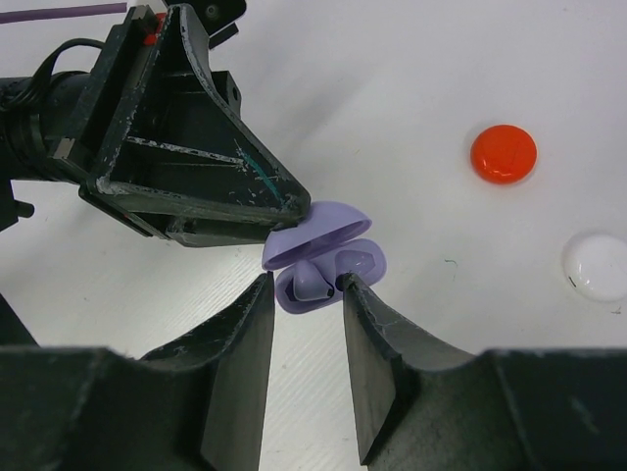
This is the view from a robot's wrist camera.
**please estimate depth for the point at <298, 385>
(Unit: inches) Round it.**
12 inches.

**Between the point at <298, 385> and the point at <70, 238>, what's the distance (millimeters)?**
256 millimeters.

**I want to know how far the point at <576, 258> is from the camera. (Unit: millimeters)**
283 millimeters.

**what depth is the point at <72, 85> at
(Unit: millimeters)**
179 millimeters.

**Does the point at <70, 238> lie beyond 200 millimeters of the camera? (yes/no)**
Yes.

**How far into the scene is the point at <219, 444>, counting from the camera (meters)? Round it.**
0.07 meters.

